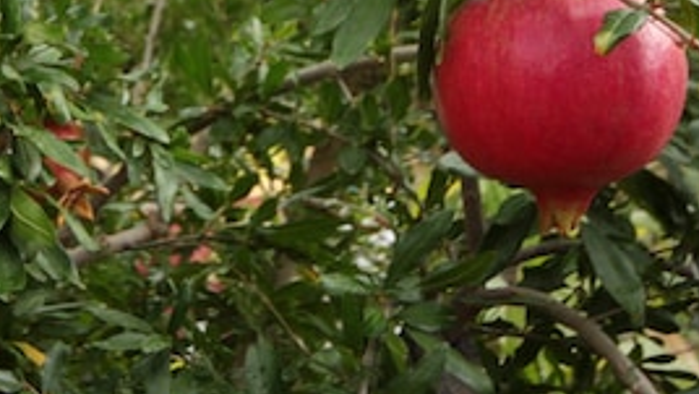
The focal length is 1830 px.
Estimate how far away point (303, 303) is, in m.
0.86
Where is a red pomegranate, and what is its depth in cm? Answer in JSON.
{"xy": [556, 92], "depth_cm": 65.6}
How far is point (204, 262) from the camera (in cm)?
90.4
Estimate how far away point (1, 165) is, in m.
0.72
